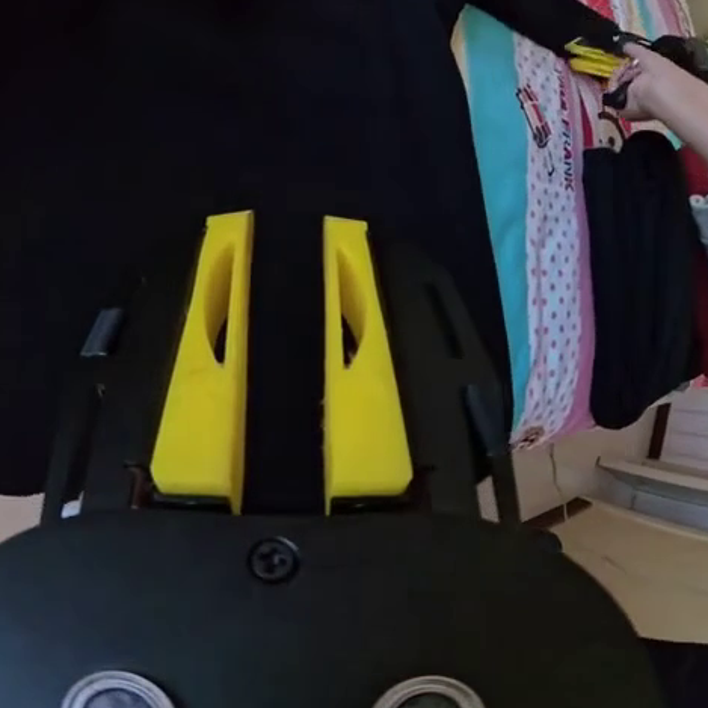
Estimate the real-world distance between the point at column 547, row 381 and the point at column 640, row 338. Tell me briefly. My estimate is 5.7 in.
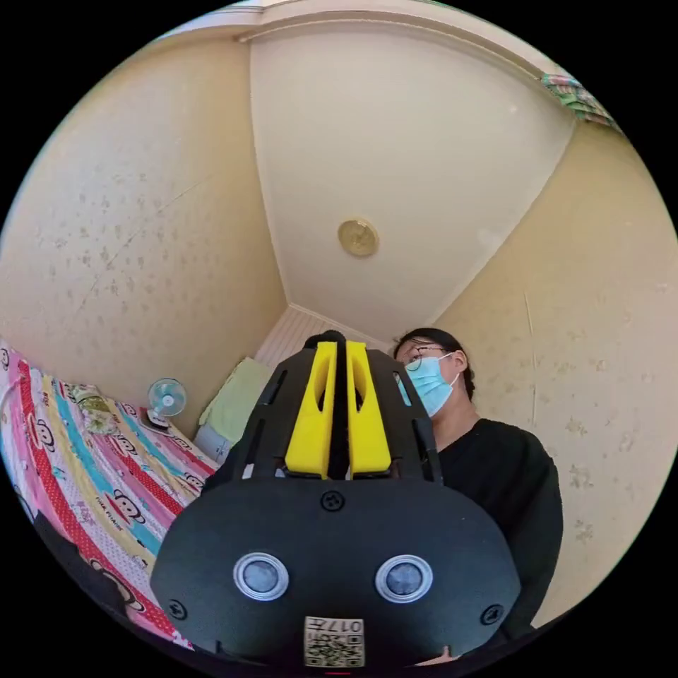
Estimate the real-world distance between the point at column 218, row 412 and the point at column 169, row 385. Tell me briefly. My estimate is 42.1 in.
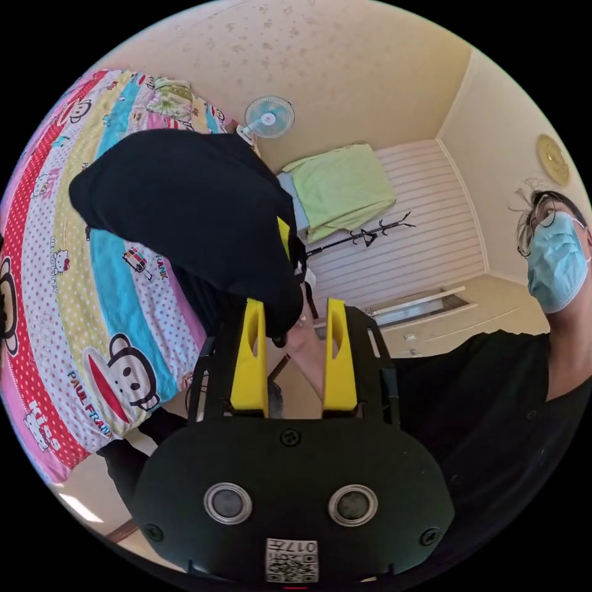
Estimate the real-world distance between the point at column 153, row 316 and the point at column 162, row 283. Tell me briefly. My estimate is 3.9 in.
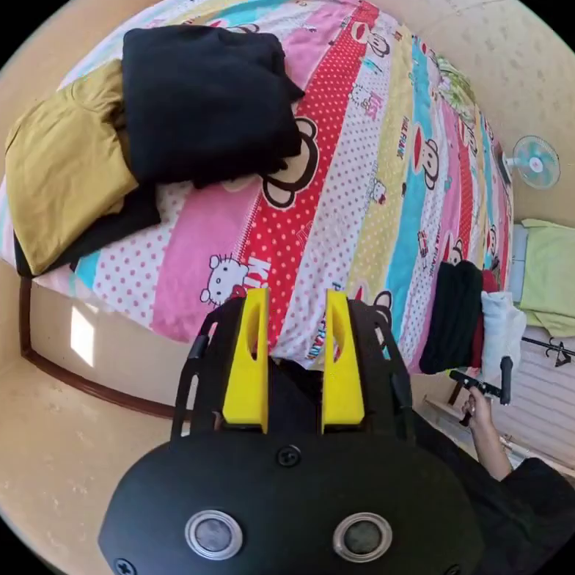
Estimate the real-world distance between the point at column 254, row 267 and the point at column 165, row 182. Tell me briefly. My estimate is 8.4 in.
